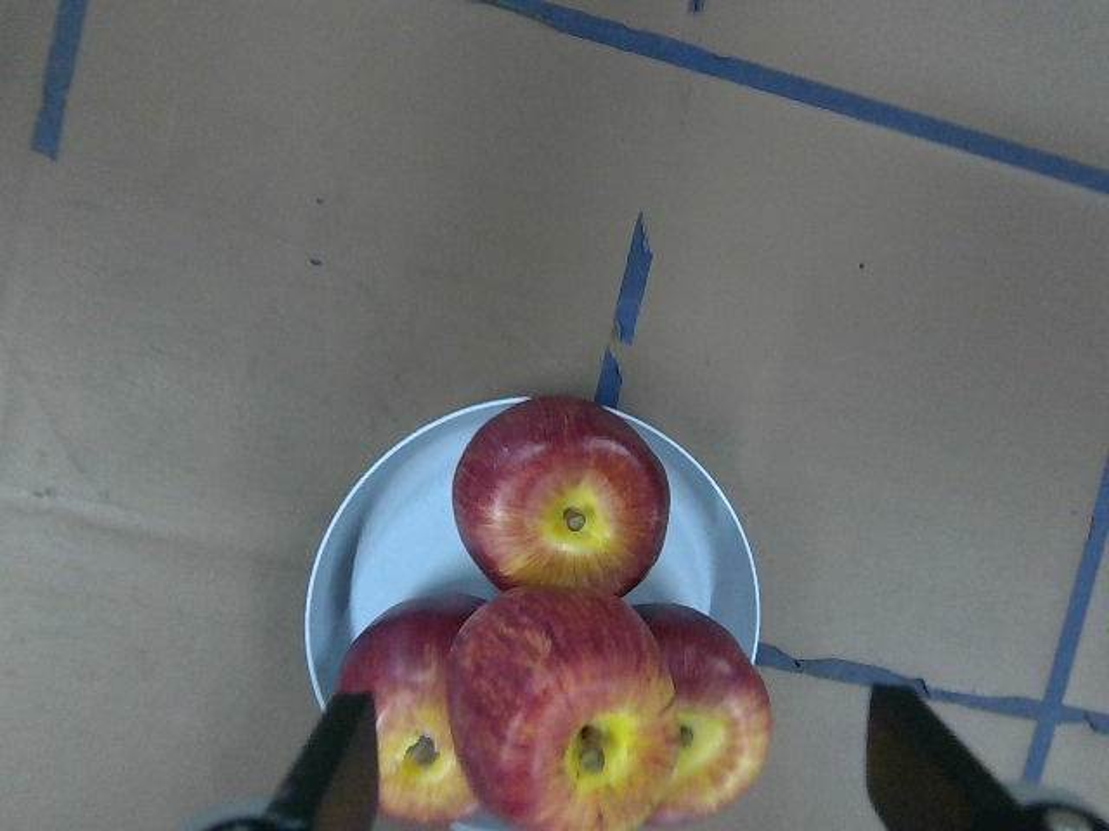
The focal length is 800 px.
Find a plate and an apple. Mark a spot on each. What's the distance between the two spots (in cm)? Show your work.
Plate: pixel (390, 549), depth ≈ 32.9 cm
Apple: pixel (560, 688), depth ≈ 21.2 cm
Offset in the image plane ≈ 7.2 cm
Depth offset = 32.9 − 21.2 = 11.7 cm
Straight-line distance = √(offset in the image plane² + depth offset²) = √(7.2² + 11.7²) = 13.7 cm
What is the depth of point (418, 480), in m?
0.33
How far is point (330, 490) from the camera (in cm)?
32.9
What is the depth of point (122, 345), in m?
0.32
